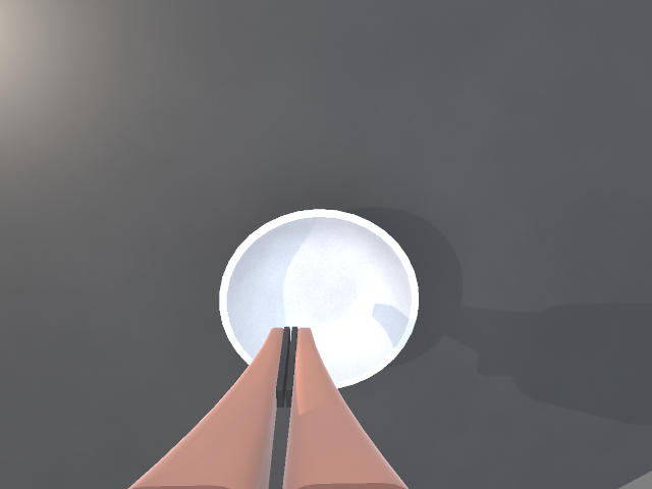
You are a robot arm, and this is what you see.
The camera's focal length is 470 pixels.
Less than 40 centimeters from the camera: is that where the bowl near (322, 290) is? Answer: yes
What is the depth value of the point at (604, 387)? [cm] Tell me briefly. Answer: Maybe 23.9 centimeters.
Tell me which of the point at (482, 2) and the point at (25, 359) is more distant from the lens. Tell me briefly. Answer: I think the point at (25, 359).
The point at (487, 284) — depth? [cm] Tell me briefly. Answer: The depth is 21.8 centimeters.
